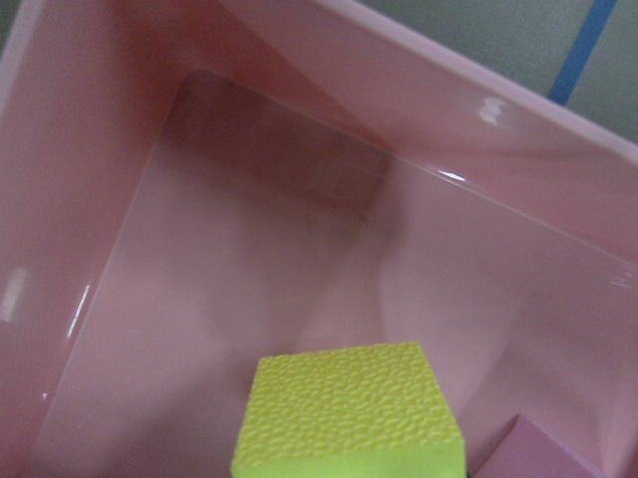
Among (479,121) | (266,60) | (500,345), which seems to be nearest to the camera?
(479,121)

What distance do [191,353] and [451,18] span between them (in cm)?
19.5

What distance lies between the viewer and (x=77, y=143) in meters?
0.138

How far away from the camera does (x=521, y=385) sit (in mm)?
234

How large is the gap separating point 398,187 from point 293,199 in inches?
1.94

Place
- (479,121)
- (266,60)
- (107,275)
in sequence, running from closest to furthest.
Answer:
(479,121) → (266,60) → (107,275)

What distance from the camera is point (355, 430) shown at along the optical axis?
0.385 feet

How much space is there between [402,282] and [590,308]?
98mm

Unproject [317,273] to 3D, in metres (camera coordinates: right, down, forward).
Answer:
(-0.001, 0.015, 0.218)

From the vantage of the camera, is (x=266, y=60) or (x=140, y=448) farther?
(x=140, y=448)

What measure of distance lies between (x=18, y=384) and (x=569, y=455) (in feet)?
0.747

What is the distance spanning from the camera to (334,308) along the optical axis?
221 mm

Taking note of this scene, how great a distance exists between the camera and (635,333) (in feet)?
0.773

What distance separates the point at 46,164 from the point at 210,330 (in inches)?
4.44

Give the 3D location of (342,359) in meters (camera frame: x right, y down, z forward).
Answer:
(0.008, 0.038, 0.149)

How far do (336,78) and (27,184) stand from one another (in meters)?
0.094

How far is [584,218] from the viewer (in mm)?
192

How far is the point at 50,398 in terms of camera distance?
210mm

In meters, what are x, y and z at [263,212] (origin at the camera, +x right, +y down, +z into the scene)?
(-0.025, -0.013, 0.212)

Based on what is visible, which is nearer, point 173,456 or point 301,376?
point 301,376

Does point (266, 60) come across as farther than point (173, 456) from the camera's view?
No

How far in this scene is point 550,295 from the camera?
0.752ft

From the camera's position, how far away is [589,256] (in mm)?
228
